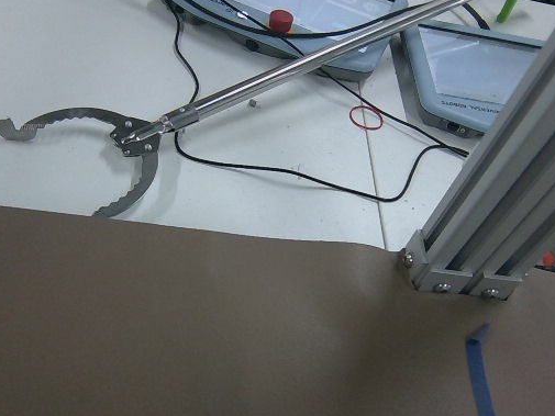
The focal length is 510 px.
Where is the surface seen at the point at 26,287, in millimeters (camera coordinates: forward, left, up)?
(275, 137, -43)

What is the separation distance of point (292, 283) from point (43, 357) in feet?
0.47

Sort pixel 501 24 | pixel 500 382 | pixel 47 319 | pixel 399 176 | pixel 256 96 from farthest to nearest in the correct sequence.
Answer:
pixel 501 24
pixel 256 96
pixel 399 176
pixel 500 382
pixel 47 319

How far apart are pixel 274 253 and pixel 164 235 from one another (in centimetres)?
6.9

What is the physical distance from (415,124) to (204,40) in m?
0.28

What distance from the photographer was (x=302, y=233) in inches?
18.67

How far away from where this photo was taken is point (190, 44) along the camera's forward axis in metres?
0.64

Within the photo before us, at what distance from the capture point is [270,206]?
48.9cm

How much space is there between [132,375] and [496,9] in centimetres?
82.6

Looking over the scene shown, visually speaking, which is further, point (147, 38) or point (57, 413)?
point (147, 38)

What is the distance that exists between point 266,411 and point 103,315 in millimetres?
101

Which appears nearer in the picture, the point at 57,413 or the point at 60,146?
the point at 57,413

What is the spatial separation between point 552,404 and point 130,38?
0.57m

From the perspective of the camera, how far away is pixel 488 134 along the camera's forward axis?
266 mm

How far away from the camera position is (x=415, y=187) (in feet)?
1.78

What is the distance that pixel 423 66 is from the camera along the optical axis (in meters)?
0.64

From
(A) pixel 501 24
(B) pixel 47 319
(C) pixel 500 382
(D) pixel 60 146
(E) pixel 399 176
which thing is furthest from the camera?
(A) pixel 501 24

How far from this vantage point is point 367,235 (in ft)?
1.60

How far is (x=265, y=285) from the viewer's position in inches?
11.99

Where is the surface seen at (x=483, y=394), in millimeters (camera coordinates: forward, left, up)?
(286, -116, -105)

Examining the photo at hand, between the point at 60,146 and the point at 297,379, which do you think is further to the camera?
the point at 60,146

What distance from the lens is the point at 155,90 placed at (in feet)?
1.87

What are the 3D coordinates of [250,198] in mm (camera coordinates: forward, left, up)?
(491, 26, 9)
